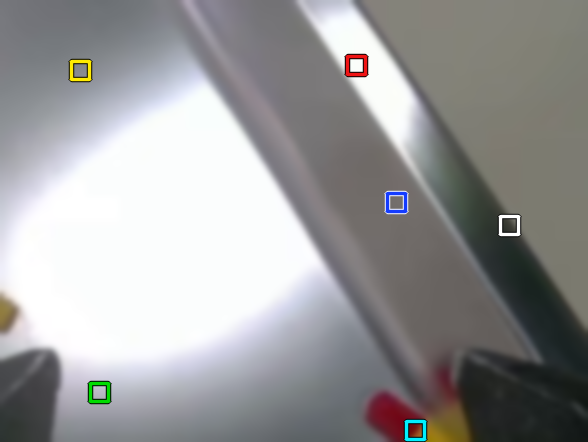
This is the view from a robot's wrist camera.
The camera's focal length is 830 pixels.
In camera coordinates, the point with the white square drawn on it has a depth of 6.3 in.
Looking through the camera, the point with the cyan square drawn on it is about 6.6 in away.
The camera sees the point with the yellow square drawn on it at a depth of 7.5 in.
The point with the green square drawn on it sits 6.8 in from the camera.
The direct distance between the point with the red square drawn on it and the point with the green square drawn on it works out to 3.4 in.
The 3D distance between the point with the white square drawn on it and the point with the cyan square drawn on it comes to 1.8 in.
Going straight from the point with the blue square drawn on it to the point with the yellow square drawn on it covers 3.1 in.
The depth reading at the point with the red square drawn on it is 6.6 in.
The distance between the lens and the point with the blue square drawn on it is 6.7 in.
